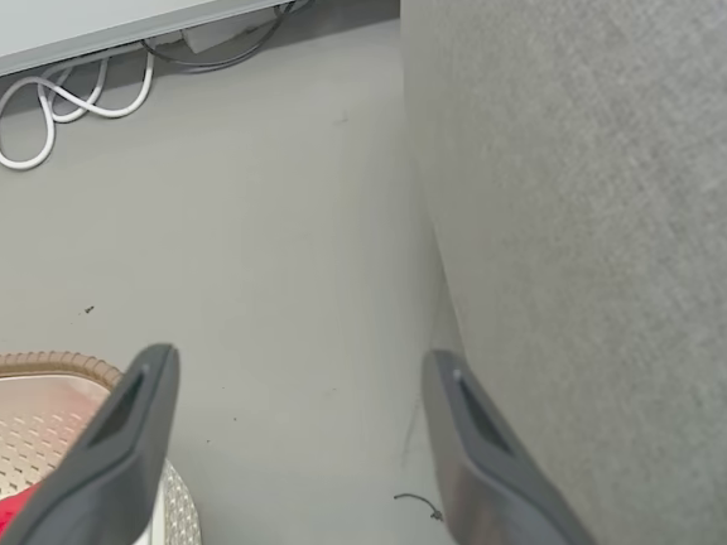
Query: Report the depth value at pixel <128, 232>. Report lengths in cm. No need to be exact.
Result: About 57 cm.
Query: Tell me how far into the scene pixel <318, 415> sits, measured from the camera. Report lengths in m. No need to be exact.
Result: About 0.44 m.
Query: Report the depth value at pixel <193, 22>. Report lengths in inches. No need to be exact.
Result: About 26 in.
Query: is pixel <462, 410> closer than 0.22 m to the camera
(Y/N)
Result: Y.
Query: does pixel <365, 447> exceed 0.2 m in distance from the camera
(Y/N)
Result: Y.
